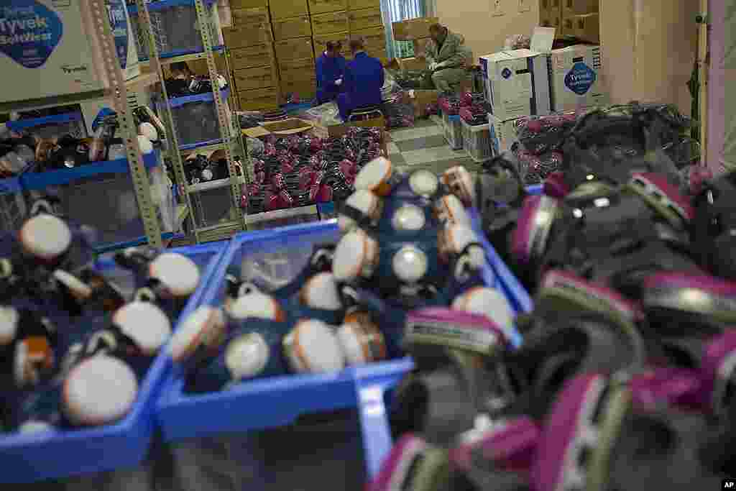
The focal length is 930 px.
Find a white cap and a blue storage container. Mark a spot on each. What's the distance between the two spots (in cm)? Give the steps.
White cap: at (98, 391), depth ≈ 114.9 cm
Blue storage container: at (289, 387), depth ≈ 116.4 cm
Difference across the image ≈ 23.5 cm
Depth difference = 116.4 - 114.9 = 1.5 cm
Total distance = √(difference across the image² + depth difference²) = √(23.5² + 1.5²) = 23.5 cm
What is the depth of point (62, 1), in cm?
170.1
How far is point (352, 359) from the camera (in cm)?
120.9
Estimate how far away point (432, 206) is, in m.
1.398
